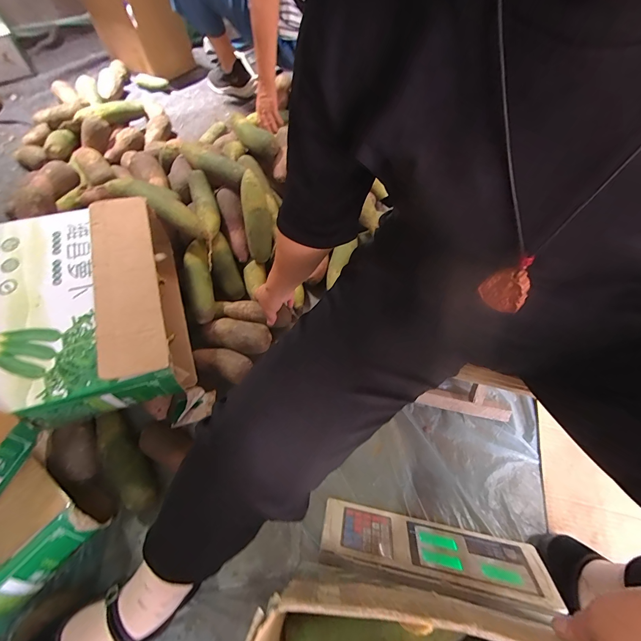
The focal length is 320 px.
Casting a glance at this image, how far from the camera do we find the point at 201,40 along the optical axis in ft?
4.686

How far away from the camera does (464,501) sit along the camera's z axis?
56.2cm

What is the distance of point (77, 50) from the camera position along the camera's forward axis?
1.401 m

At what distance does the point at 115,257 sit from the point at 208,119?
94.9 cm

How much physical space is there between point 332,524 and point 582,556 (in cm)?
35.8

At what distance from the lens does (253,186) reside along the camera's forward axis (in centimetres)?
68.9

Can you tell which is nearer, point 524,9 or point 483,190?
point 524,9

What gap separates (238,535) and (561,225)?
0.408 m

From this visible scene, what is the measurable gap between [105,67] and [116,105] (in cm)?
46.0

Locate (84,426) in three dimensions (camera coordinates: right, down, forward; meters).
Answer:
(-0.432, 0.194, 0.580)

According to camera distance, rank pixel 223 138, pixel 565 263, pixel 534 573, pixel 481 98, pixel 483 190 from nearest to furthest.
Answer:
1. pixel 481 98
2. pixel 483 190
3. pixel 565 263
4. pixel 534 573
5. pixel 223 138

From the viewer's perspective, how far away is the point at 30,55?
55.00 inches

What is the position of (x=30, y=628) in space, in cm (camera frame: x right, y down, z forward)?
(-36.6, 39.0, 40.1)

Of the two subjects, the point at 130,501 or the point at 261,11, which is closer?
the point at 130,501

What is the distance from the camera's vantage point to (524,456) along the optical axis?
0.594 m

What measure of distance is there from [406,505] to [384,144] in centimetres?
56.5

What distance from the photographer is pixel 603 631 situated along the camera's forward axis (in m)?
0.198

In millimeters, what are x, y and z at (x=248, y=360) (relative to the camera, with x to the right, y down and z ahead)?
(-145, 80, 642)

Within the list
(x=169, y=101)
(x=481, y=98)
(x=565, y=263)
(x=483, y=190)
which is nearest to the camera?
(x=481, y=98)

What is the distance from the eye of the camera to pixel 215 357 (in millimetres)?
636

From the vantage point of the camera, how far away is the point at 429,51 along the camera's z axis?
165 mm

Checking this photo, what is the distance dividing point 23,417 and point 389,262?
1.816 feet
